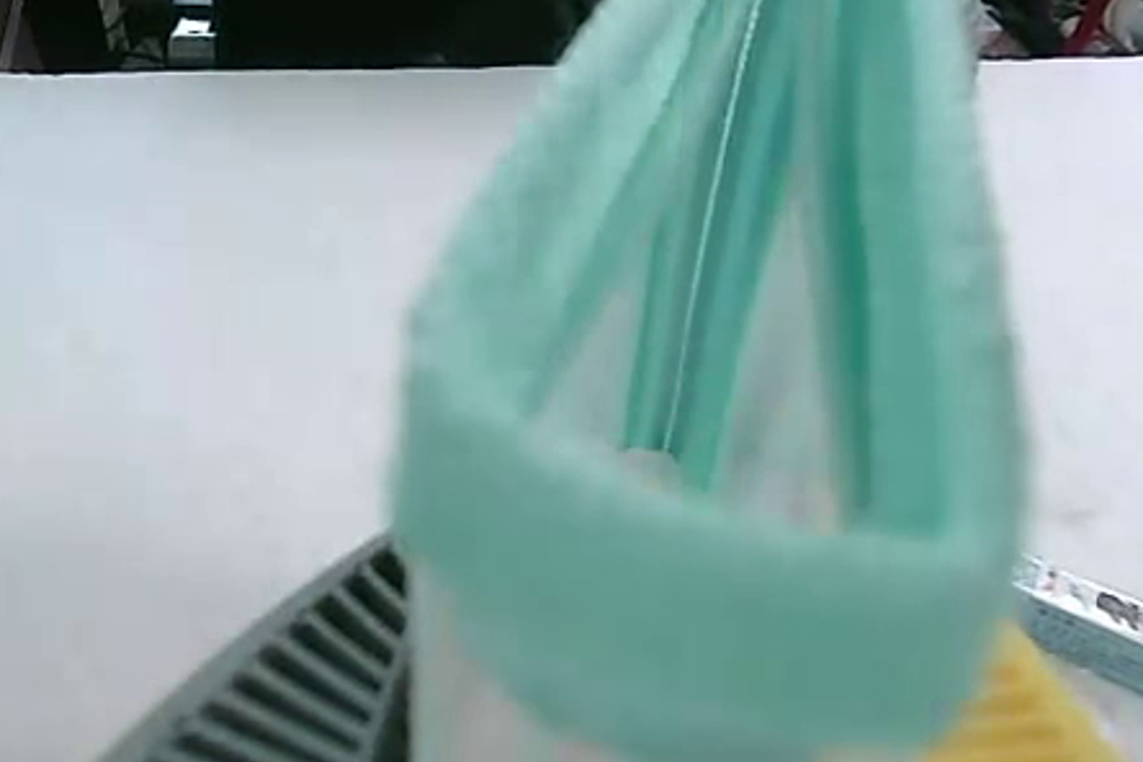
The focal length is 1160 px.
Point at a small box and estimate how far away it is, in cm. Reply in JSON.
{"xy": [1126, 631], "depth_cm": 27.6}
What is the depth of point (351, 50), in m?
0.66
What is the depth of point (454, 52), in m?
0.66
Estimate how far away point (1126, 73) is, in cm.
51.7
